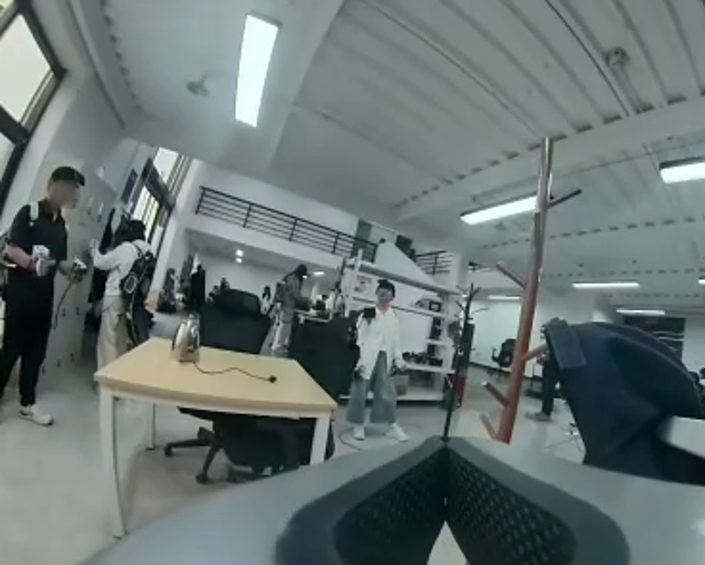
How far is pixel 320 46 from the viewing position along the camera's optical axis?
1.804m

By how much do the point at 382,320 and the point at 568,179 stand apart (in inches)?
92.88

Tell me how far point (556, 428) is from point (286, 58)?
520.4 cm

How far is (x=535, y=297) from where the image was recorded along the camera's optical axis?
0.563 m

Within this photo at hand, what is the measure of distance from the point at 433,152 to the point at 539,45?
4.973 ft

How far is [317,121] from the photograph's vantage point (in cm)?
273.3

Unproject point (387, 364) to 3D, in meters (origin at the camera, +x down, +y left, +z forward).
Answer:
(0.820, -0.329, 2.812)

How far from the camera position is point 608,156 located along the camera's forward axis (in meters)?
1.700

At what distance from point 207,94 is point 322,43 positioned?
951mm

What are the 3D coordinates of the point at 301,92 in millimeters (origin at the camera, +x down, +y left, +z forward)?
(-1621, 510, 2359)

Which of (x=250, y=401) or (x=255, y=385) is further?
(x=255, y=385)

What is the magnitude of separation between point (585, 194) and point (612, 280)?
7.913 feet

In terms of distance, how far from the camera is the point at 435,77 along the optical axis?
1.770 meters

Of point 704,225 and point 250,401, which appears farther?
point 704,225

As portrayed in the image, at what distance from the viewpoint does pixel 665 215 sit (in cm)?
193.1

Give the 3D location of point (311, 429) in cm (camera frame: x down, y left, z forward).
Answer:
(68.3, 21.9, 130.3)

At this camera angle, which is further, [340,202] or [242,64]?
[340,202]

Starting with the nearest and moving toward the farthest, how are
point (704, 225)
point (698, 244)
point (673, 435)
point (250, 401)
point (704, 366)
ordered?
point (673, 435)
point (250, 401)
point (704, 225)
point (698, 244)
point (704, 366)

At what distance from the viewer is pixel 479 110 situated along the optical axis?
1.909m

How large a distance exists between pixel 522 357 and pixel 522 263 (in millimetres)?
5007

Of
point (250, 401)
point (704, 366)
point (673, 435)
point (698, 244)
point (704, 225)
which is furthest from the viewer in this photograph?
point (704, 366)

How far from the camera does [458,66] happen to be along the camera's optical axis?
1.593 meters

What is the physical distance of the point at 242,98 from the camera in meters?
2.038
